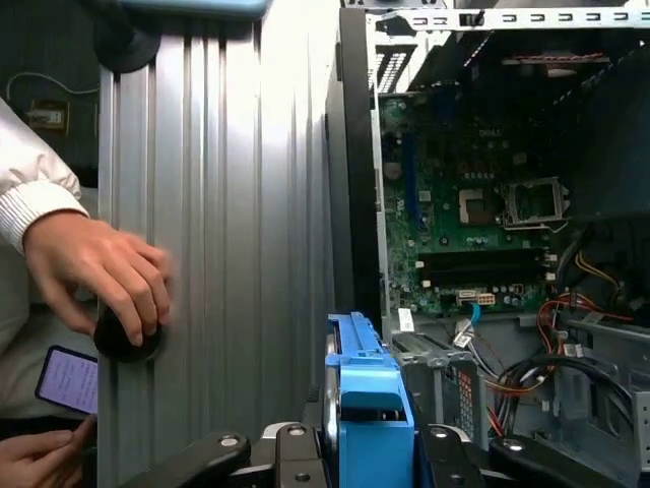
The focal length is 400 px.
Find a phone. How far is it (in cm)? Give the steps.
Pixel: (66, 379)
Endpoints: (64, 407), (81, 353)
Size in pixels = √((81 - 64)² + (407 - 353)²) = 57 px
Physical size ≈ 7.8 cm
Distance from the camera = focal length × physical size / size in pixels = 400 × 7.8 / 57 = 54.7 cm
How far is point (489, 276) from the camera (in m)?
0.444
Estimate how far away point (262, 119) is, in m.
0.459
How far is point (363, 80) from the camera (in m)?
0.291
